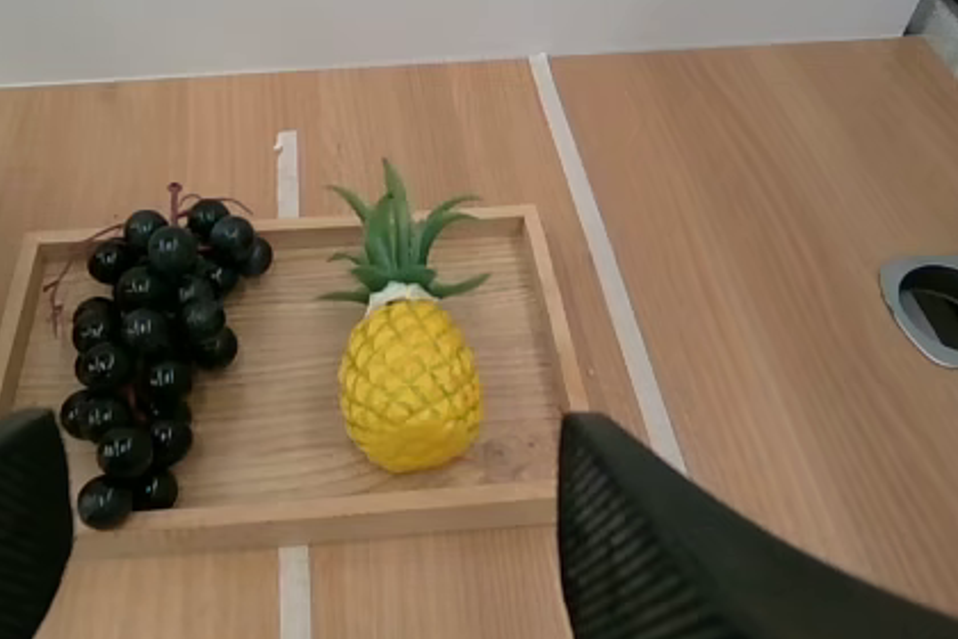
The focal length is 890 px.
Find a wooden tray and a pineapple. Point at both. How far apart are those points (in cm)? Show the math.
Wooden tray: at (272, 475), depth ≈ 37.1 cm
Pineapple: at (409, 366), depth ≈ 34.2 cm
Gap in the image plane ≈ 7.7 cm
Depth gap = 37.1 - 34.2 = 2.9 cm
Distance = sqrt(gap in the image plane^2 + depth gap^2) = sqrt(7.7^2 + 2.9^2) = 8.2 cm
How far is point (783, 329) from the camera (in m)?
0.43
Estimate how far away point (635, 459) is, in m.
0.10
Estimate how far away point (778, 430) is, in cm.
39.7
